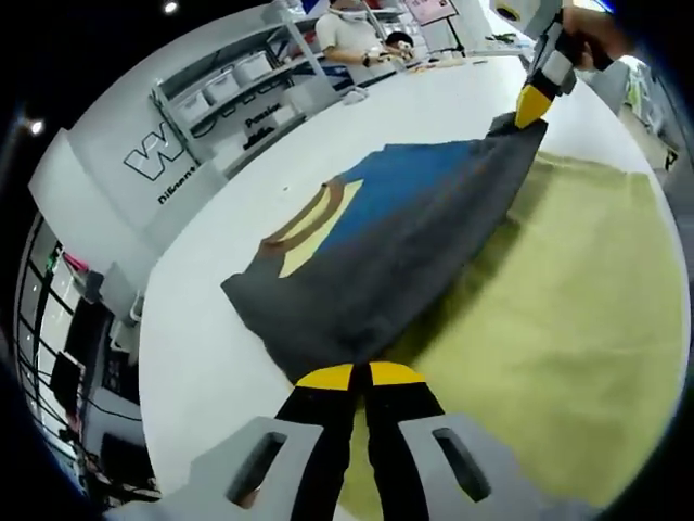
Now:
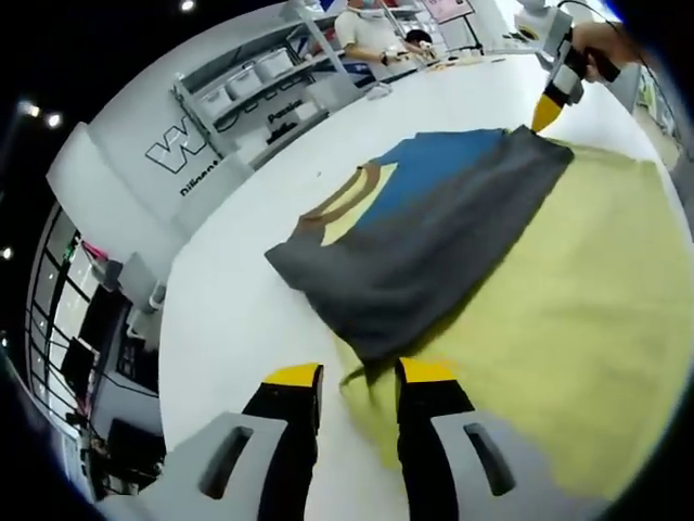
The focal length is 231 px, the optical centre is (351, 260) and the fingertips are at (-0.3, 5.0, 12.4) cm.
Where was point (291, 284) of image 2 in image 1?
[244, 322]
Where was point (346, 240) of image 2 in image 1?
[304, 270]
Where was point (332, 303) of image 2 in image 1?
[280, 342]
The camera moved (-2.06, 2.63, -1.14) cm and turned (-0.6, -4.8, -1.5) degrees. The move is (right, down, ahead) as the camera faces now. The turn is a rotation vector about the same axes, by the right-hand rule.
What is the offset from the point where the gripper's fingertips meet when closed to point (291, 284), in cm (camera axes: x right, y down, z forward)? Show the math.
In image 1: (244, 322)
Lens distortion: too large to triangulate
Depth: about 20.2 cm
Right of the camera: about -5.5 cm
Down from the camera: about 2.2 cm
Offset = (right, down, depth) - fingertips = (-5.5, 2.2, 20.2) - (-0.3, 5.0, 12.4) = (-5.2, -2.8, 7.8) cm
Between the fingers? no
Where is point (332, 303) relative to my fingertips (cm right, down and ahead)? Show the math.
In image 1: (280, 342)
Lens distortion: too large to triangulate
Depth: about 15.6 cm
Right of the camera = (x - centre x) * depth / focal length = (332 - 351) * 15.6 / 231 = -1.3 cm
Down from the camera = (y - centre y) * depth / focal length = (303 - 260) * 15.6 / 231 = 2.9 cm
Offset = (right, down, depth) - fingertips = (-1.3, 2.9, 15.6) - (-0.3, 5.0, 12.4) = (-1.0, -2.1, 3.2) cm
Between the fingers? no
